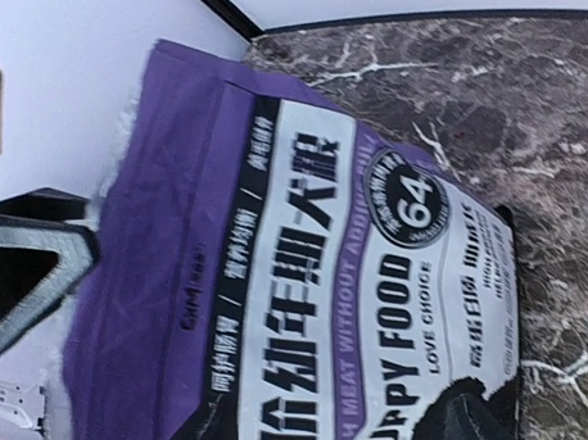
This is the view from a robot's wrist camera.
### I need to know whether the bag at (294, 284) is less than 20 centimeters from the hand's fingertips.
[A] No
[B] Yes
[B]

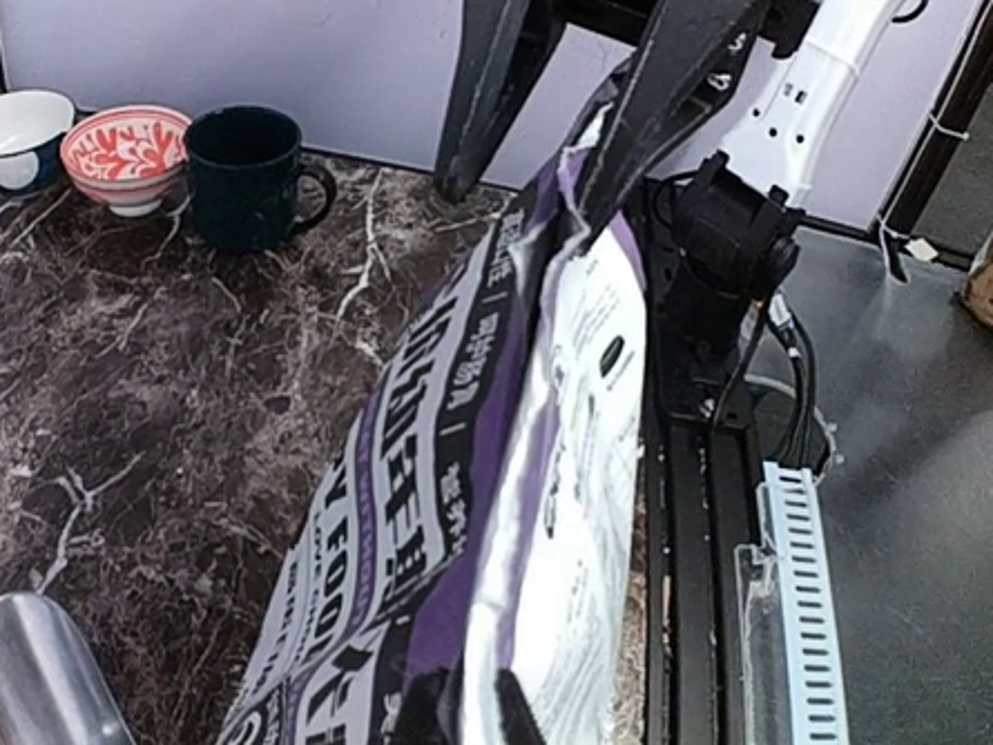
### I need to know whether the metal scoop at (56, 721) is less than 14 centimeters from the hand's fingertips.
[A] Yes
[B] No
[B]

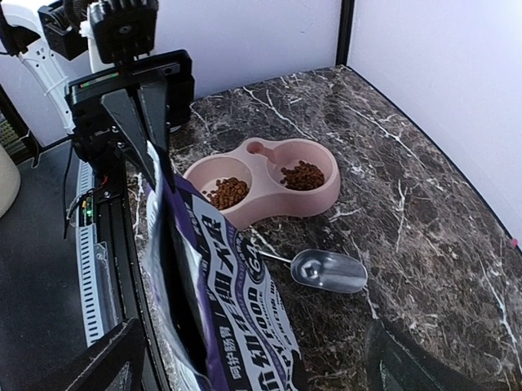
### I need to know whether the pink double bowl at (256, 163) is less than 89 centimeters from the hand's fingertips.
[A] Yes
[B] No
[A]

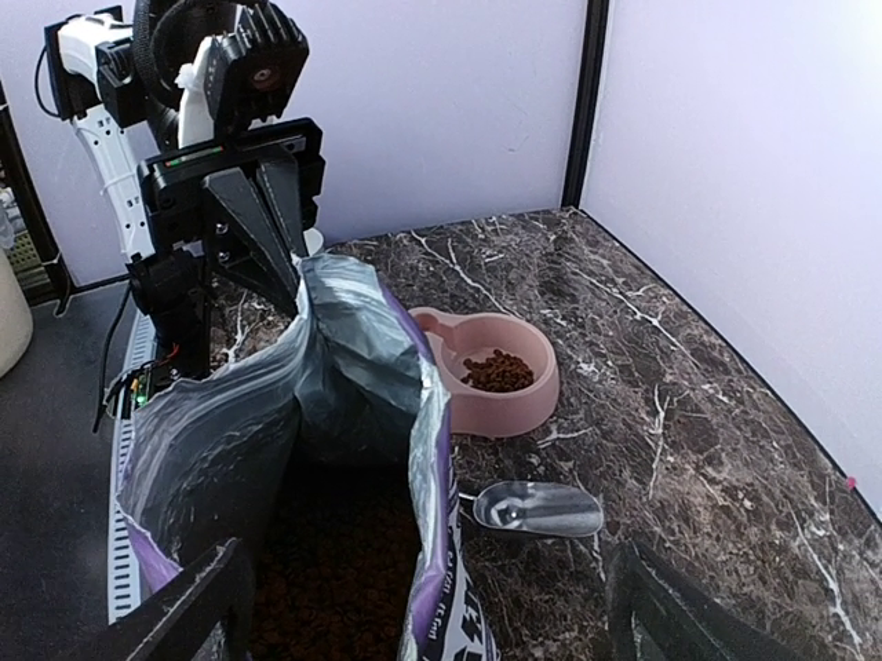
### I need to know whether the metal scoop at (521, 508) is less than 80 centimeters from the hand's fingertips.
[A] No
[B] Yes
[B]

